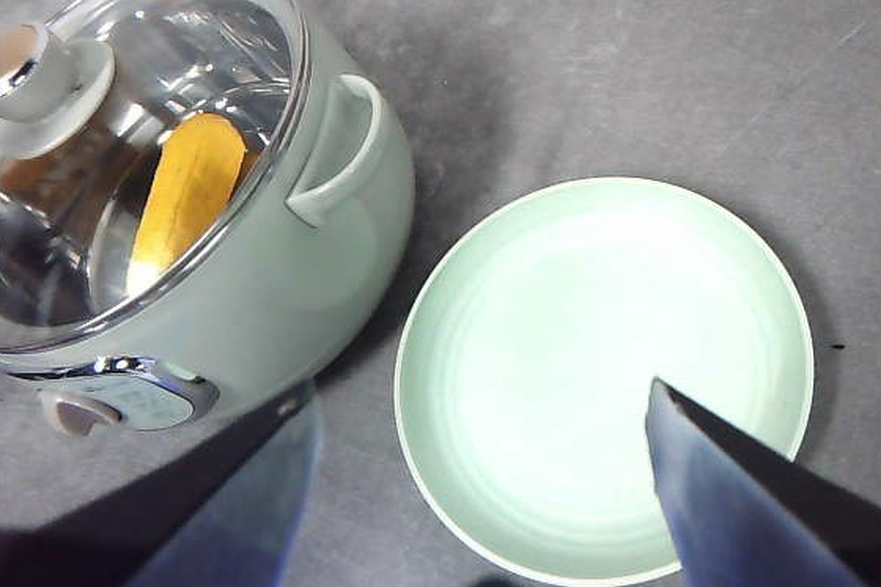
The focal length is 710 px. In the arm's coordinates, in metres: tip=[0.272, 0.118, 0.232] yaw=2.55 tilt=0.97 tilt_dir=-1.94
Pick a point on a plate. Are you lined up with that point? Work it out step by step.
Plate: pixel (598, 375)
Going straight down, the gripper lands at: (627, 569)
Gap right in the image: about -0.006 m
Gap up in the image: about 0.090 m
Image right, in the arm's axes = (cos(yaw), sin(yaw)) = (cos(2.55), sin(2.55)) = (-0.830, 0.558)
Image up, in the arm's axes = (-sin(yaw), cos(yaw)) = (-0.558, -0.830)
Move = gap right * image right + gap up * image up = -0.006 * (-0.830, 0.558) + 0.090 * (-0.558, -0.830) = (-0.045, -0.078) m
Goal = tip + move = (0.272, 0.118) + (-0.045, -0.078) = (0.227, 0.040) m
Length of the move = sqrt((-0.045)^2 + (-0.078)^2) = 0.090 m
Lined up (within 0.02 m)? 0.090 >= 0.02, so no
